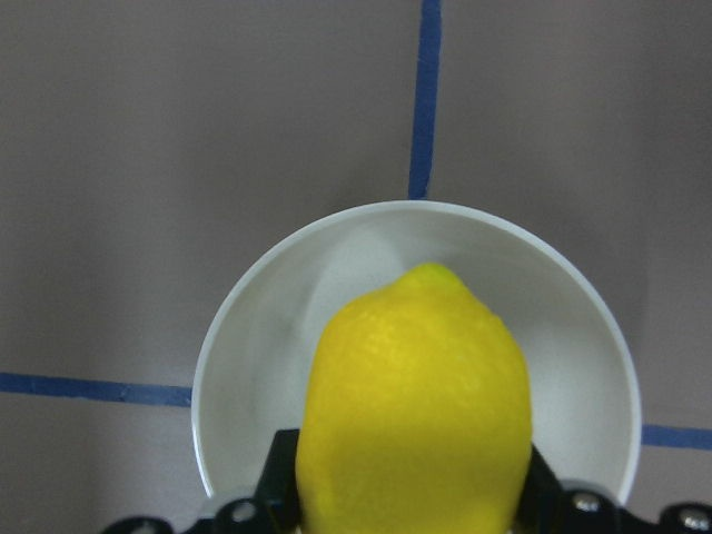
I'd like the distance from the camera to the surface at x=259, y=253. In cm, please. I'd estimate 24.4 cm.
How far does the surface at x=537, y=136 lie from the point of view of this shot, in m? I'd estimate 0.230 m.
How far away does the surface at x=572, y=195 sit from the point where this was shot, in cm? About 23.1 cm.
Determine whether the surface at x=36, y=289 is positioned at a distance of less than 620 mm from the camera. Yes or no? yes
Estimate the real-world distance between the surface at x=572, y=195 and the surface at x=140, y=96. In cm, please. ~20.4 cm
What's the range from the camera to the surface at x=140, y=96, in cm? About 24.2 cm from the camera.
